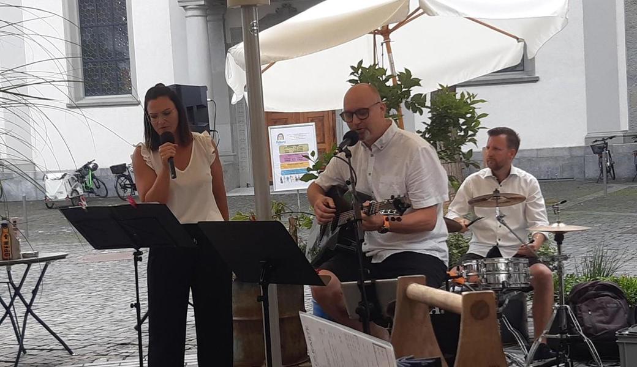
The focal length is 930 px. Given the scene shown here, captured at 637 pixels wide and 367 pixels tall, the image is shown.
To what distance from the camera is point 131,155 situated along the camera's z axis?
17.7ft

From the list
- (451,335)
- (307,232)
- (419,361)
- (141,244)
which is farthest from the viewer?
(307,232)

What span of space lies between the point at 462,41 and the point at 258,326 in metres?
4.01

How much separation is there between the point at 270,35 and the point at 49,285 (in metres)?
5.07

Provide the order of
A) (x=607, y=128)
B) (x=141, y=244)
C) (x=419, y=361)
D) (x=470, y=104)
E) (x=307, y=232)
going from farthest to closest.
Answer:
(x=607, y=128) → (x=307, y=232) → (x=470, y=104) → (x=141, y=244) → (x=419, y=361)

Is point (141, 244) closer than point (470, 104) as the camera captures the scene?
Yes

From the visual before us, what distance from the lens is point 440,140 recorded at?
7.98 m

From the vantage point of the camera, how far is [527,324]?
6.98 meters

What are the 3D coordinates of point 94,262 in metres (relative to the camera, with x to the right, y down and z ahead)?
(-3.07, 1.09, 12.79)

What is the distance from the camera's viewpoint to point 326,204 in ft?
17.8

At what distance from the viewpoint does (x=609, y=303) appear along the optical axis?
6164 mm

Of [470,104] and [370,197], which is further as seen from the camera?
[470,104]

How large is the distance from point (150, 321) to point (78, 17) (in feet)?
67.7

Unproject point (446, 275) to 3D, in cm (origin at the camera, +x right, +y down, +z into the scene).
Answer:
(74, 54, 544)

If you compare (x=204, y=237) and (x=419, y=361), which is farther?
(x=204, y=237)

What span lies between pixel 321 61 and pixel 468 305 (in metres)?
6.69

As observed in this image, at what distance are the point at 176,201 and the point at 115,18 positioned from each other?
2015 cm

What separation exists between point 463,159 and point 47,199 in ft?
16.7

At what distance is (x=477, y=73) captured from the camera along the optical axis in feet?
29.2

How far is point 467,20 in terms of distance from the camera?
29.5ft

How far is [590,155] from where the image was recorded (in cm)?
2075

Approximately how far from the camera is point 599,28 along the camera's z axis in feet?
68.3

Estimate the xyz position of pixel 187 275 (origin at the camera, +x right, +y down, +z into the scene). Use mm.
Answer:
(-696, 491, 4973)
